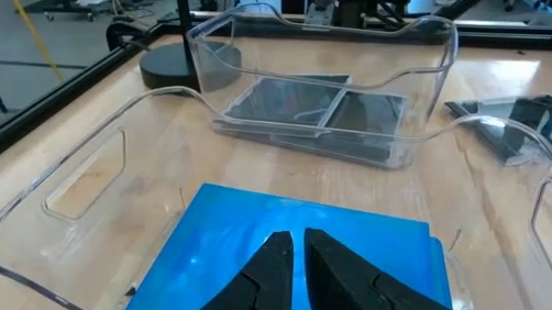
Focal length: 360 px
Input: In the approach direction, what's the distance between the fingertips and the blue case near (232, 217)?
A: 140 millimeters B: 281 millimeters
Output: A
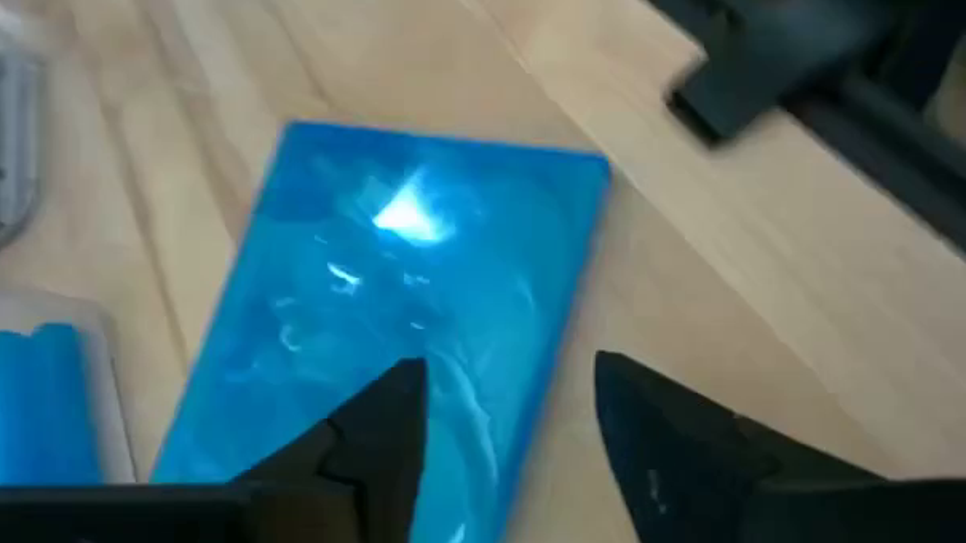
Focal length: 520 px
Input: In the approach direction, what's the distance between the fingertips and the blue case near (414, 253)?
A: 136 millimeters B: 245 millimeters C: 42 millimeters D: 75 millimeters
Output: D
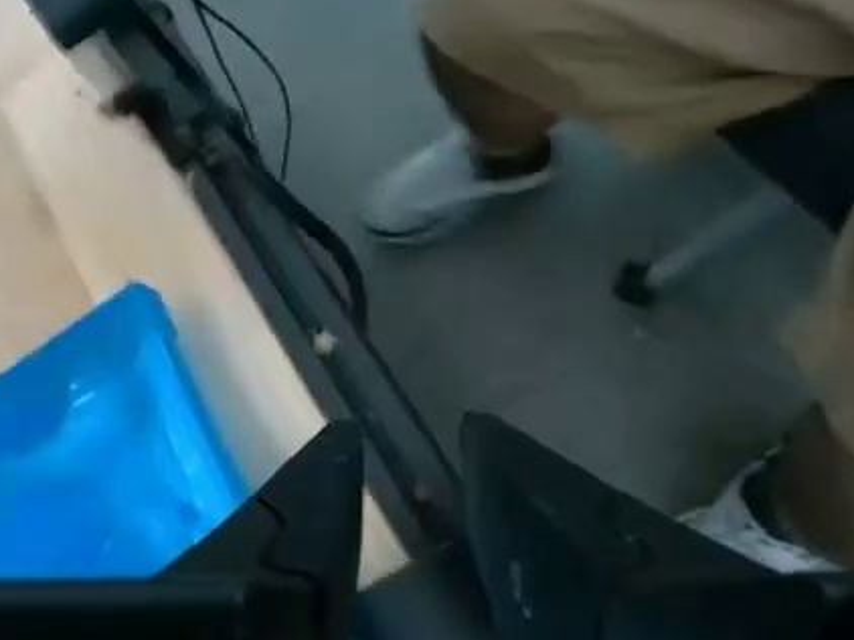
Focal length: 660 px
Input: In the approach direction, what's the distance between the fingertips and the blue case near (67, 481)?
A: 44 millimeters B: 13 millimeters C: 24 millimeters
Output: A
